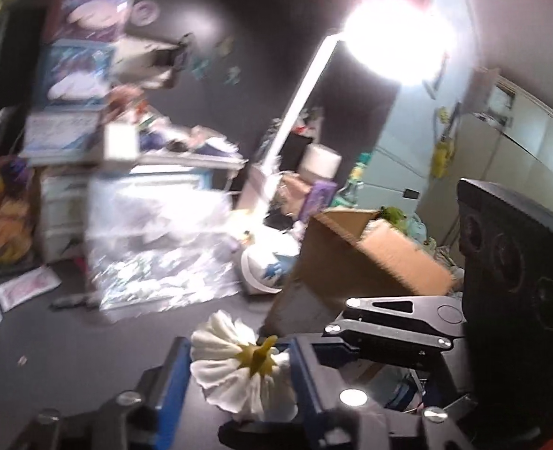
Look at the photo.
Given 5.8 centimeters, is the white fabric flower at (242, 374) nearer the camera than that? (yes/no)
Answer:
No
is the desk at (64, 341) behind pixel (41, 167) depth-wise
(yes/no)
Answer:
No
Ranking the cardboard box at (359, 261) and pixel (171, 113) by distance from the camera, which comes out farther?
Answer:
Pixel (171, 113)
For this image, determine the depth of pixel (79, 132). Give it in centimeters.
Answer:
Around 28.0 centimeters
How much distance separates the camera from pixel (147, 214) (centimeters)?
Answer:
Around 34.3 centimeters
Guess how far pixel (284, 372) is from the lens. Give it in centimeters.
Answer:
Around 10.7 centimeters
